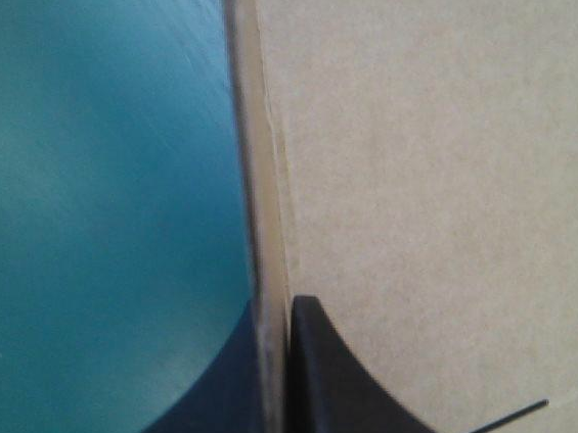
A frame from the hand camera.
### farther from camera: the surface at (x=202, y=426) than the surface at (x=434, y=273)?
nope

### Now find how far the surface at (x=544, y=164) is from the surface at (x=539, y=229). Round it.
3 cm

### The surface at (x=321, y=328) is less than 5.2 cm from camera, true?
nope

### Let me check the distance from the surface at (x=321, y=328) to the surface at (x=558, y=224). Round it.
22 cm

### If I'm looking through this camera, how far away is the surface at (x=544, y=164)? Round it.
27 cm

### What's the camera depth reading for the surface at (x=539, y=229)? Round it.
27 cm

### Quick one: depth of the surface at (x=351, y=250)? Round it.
28 cm

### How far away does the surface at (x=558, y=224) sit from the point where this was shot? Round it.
27 cm

